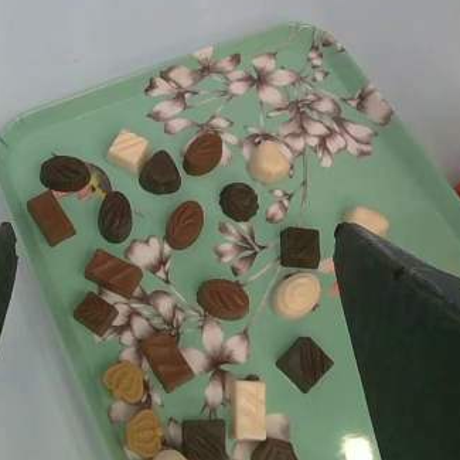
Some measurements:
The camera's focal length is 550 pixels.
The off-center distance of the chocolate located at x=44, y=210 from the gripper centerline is 92 mm left.
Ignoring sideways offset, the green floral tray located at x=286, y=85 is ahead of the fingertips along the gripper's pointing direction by 272 mm.
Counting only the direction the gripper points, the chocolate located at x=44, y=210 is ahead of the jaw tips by 142 mm.
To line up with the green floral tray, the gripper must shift right.
